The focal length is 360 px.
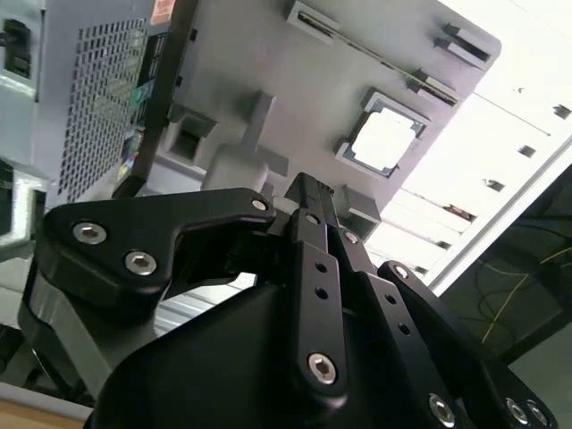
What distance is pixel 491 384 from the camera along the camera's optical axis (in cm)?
8.3

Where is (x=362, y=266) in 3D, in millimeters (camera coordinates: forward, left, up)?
(115, -25, -18)

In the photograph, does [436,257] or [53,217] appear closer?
[53,217]

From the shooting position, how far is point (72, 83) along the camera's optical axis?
162mm

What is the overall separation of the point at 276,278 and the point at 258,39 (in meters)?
0.229

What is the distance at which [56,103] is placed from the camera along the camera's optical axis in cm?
15.4

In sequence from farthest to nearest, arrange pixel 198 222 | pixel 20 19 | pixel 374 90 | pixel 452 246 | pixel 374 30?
pixel 452 246, pixel 374 90, pixel 374 30, pixel 20 19, pixel 198 222

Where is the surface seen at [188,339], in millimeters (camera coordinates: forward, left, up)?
(67, 18, -24)

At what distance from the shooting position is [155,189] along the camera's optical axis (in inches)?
13.96

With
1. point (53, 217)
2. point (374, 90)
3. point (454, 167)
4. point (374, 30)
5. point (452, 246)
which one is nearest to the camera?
point (53, 217)

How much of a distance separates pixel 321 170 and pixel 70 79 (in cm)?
21.7

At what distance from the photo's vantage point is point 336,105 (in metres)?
0.298

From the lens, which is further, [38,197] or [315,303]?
[38,197]

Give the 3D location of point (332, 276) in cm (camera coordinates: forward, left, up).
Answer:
(9.5, -1.3, -1.7)

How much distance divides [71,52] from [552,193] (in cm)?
142.3

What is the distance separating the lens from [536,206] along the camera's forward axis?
119.9cm

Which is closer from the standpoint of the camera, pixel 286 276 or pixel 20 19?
pixel 286 276

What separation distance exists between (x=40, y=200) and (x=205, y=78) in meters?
0.161

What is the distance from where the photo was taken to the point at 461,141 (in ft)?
1.036

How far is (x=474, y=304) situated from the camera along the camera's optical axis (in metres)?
1.504

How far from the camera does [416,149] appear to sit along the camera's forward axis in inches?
12.37

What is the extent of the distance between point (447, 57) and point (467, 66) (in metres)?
0.019

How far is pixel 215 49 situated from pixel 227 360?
0.267 meters
